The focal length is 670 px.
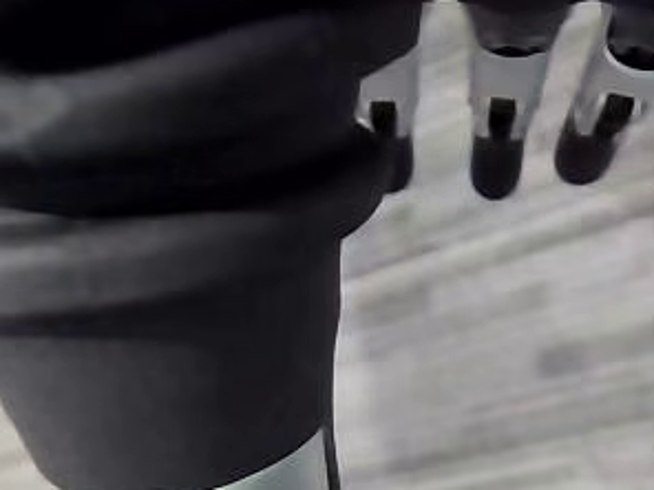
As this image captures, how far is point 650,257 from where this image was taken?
536mm

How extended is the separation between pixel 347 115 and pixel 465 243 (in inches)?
23.73

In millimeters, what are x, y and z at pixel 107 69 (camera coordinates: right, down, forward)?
(-14, -11, 50)

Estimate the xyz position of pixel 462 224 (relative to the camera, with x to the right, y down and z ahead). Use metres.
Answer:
(0.135, -0.021, 0.652)

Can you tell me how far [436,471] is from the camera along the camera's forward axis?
1.930ft

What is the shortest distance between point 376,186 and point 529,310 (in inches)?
21.97

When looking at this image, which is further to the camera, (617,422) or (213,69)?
(617,422)

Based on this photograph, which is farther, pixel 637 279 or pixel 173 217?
pixel 637 279

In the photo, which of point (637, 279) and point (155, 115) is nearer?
point (155, 115)

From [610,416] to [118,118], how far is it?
1.808ft

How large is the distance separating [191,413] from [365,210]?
25 mm

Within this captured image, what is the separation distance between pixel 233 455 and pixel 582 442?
53.1cm

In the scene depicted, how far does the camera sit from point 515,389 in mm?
570

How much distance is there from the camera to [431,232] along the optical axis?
0.669 metres

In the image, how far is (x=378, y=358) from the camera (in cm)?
65.6

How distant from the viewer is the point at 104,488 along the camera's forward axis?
0.065 metres

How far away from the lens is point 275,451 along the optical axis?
6.6cm

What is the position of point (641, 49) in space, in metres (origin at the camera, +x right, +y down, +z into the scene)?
(0.050, -0.031, 0.105)

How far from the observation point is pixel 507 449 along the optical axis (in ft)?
1.827

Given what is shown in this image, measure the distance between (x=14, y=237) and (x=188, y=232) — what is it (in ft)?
0.042

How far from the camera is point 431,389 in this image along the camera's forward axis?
61.5cm
